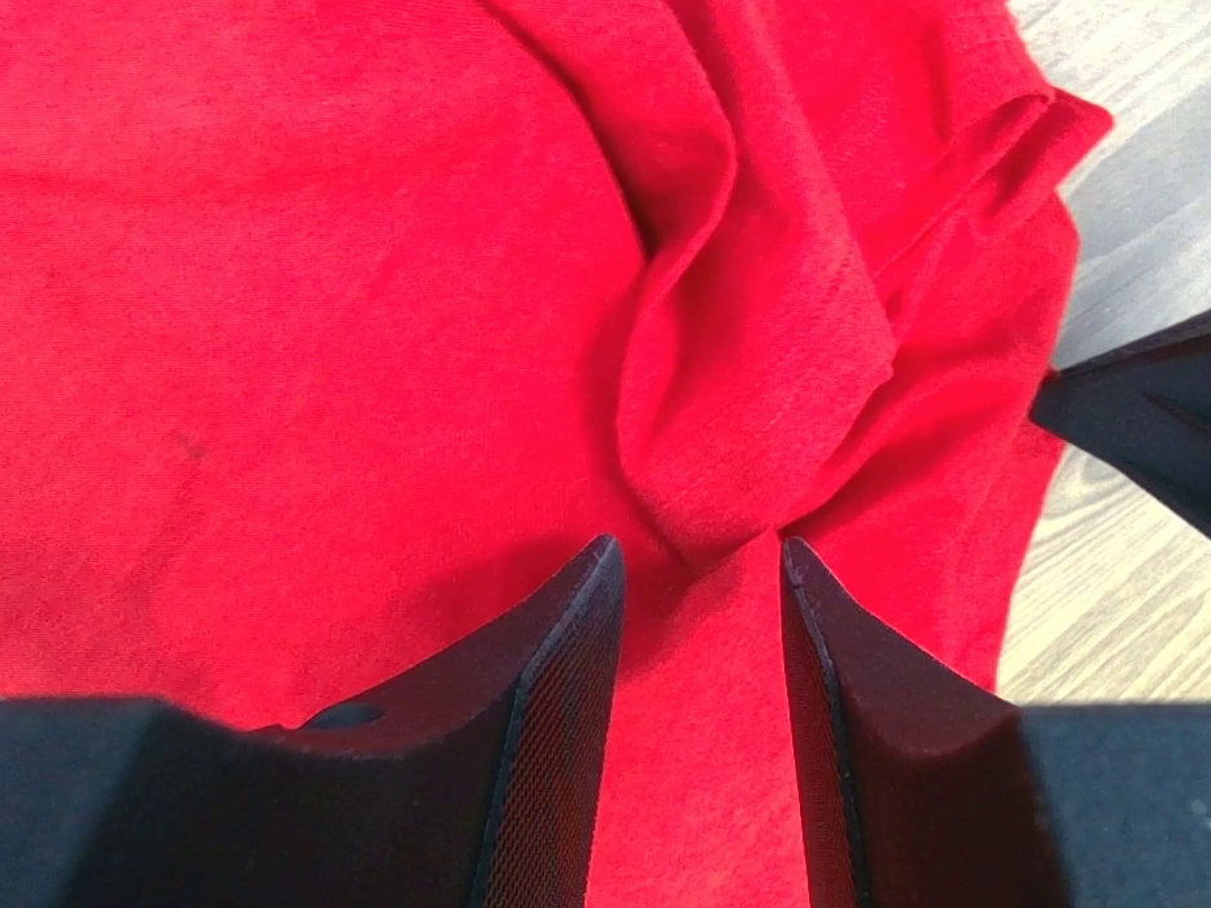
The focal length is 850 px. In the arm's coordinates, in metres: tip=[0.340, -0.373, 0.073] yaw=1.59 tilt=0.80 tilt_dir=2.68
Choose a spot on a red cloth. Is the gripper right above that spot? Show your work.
Red cloth: at (429, 273)
Where the gripper would land: (684, 545)
Offset right in the picture: about -0.039 m
Offset up in the picture: about 0.049 m
Picture right, in the arm's axes = (cos(yaw), sin(yaw)) = (cos(1.59), sin(1.59)) = (-0.019, 1.000)
Picture up, in the arm's axes = (-sin(yaw), cos(yaw)) = (-1.000, -0.019)
Move = offset right * picture right + offset up * picture up = -0.039 * (-0.019, 1.000) + 0.049 * (-1.000, -0.019) = (-0.048, -0.040) m
Goal = tip + move = (0.340, -0.373) + (-0.048, -0.040) = (0.292, -0.413) m
Distance to move = sqrt((-0.048)^2 + (-0.040)^2) = 0.062 m
Lined up (within 0.02 m)? 0.062 >= 0.02, so no
